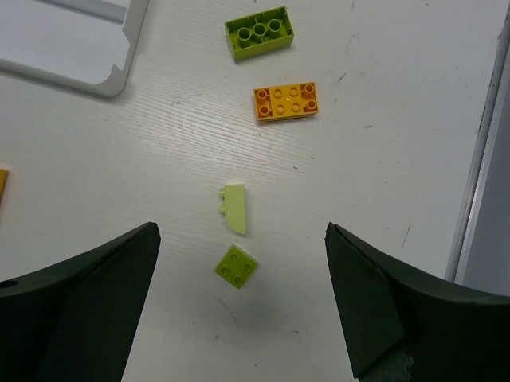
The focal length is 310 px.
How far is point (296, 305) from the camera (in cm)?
33.0
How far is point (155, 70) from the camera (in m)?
0.32
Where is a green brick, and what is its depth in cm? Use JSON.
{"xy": [257, 33], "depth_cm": 31.8}
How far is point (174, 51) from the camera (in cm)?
32.4
